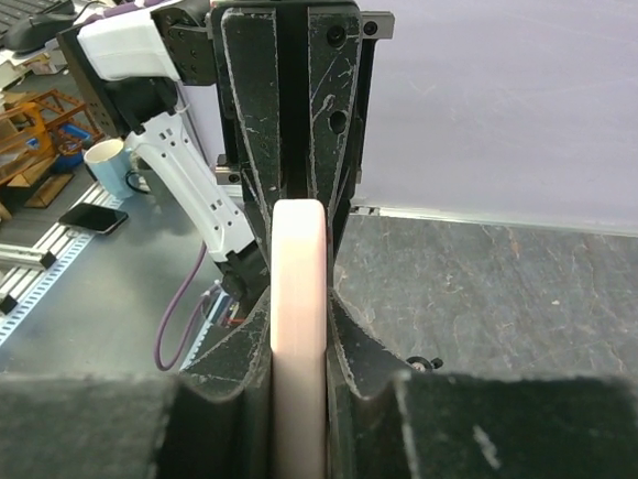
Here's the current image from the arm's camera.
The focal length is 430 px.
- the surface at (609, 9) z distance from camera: 537 millimeters
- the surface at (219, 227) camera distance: 550 millimeters
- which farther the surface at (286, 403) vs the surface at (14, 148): The surface at (14, 148)
